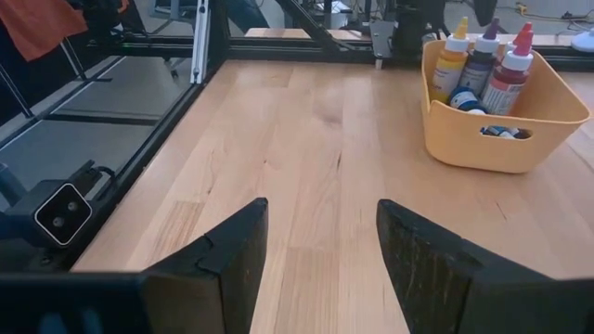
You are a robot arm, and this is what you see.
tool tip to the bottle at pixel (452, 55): 36.0 centimeters.
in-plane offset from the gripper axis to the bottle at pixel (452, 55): Right: 18.4 centimeters, up: 5.4 centimeters.
